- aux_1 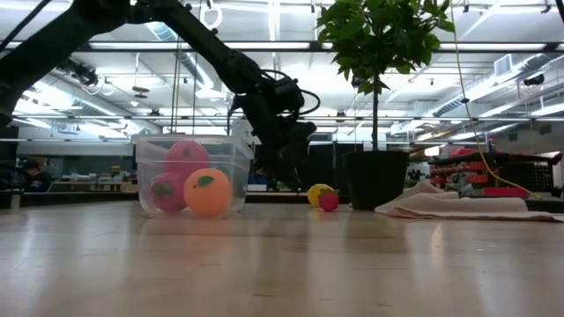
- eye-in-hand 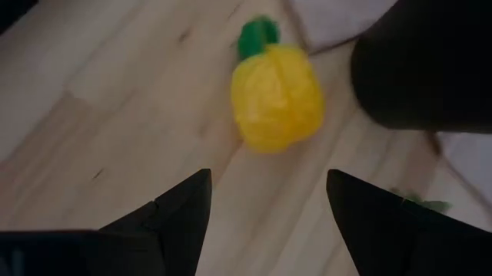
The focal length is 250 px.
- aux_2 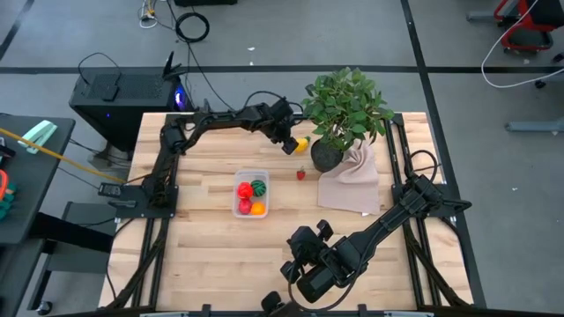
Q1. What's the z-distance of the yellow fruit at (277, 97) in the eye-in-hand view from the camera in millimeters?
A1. 116 mm.

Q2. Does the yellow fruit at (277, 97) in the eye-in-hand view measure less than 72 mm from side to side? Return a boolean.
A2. True

